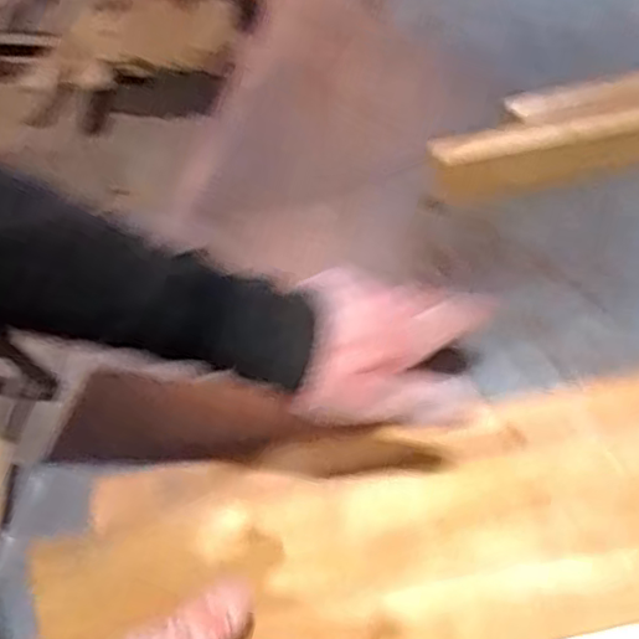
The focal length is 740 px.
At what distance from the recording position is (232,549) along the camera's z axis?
1.485 ft

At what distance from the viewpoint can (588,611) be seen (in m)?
0.41

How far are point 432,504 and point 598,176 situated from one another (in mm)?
294

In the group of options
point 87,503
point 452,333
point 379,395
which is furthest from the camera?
point 87,503

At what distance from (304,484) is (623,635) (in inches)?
8.29

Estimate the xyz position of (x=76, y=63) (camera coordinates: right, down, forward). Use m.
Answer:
(-0.576, -0.616, 1.896)

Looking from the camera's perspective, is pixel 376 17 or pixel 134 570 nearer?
pixel 134 570

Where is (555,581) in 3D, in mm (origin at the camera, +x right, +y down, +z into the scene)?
(139, 155, 416)

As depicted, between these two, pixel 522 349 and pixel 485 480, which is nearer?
pixel 485 480

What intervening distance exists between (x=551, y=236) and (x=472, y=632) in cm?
29.7

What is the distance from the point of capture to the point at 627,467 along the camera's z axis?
1.421ft

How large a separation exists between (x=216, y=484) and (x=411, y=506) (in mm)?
129

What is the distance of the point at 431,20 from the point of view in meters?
0.74

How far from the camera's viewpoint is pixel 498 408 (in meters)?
0.48

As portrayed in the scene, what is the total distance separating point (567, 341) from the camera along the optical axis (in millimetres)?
522

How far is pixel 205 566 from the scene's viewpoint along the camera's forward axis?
450mm

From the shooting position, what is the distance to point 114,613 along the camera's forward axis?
45.2cm

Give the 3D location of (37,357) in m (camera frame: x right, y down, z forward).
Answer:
(-0.475, 0.068, 1.342)

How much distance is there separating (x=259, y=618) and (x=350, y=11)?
2.093 feet

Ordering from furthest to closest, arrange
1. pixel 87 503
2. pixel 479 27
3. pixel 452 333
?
pixel 479 27, pixel 87 503, pixel 452 333

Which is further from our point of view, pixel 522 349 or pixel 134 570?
pixel 522 349

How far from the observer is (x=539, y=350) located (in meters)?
0.52

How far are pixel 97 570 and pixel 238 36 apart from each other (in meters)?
1.51
